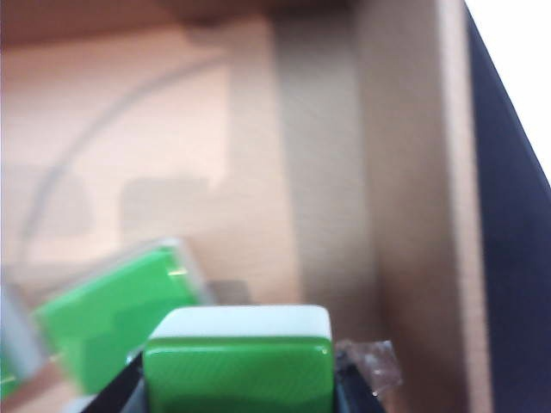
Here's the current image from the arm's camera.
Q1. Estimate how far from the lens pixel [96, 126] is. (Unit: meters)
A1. The camera is separated from pixel [96, 126] by 0.134 meters.

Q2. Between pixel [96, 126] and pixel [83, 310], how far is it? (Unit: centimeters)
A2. Taking depth into account, pixel [83, 310] and pixel [96, 126] are 6.1 centimeters apart.

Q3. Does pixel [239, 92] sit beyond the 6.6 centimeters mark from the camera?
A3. yes

